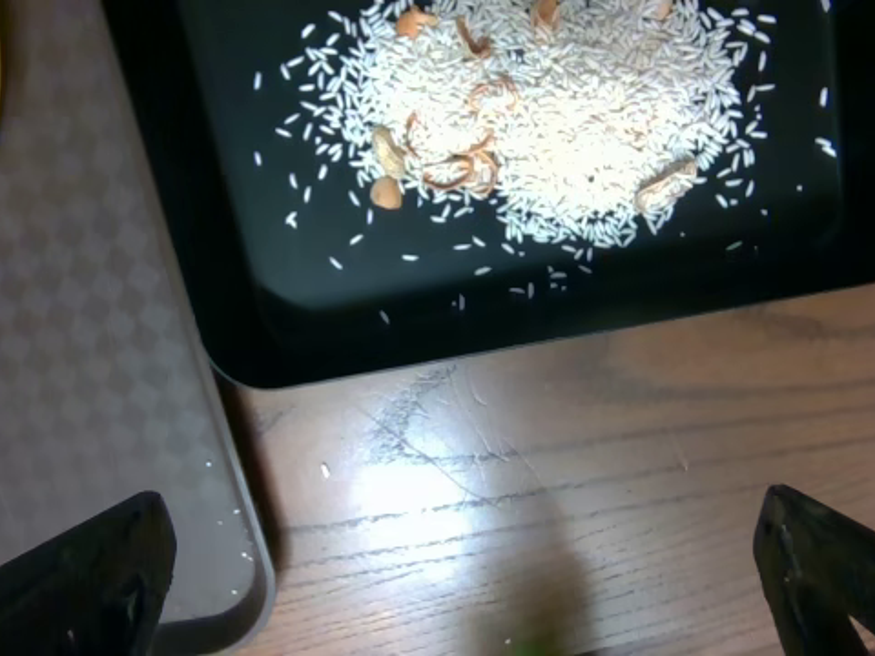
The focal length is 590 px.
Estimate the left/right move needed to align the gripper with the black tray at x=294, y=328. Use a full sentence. The side-to-side move that centers the gripper on the black tray at x=294, y=328 is 72 mm left.
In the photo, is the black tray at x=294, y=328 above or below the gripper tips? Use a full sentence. The black tray at x=294, y=328 appears above the gripper tips in the photo.
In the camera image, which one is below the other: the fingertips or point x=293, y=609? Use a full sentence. Point x=293, y=609 appears below the fingertips in the camera image.
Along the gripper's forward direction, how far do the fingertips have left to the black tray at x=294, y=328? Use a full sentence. Looking down the gripper's axis, the fingertips are behind the black tray at x=294, y=328 by 167 mm.
